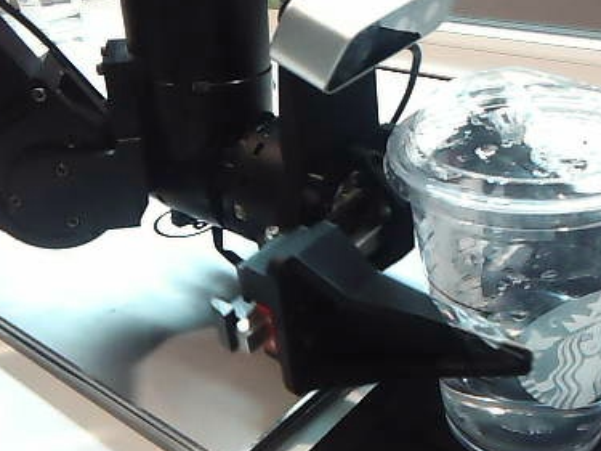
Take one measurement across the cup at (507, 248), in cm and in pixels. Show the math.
Real size ≈ 13.2 cm
Edge pixels: (451, 427), (560, 79)
Size in the image = sqrt((560 - 451)^2 + (427 - 79)^2) = 365 px
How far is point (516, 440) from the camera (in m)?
0.26
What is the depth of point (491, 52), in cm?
72.3
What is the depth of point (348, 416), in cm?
29.5
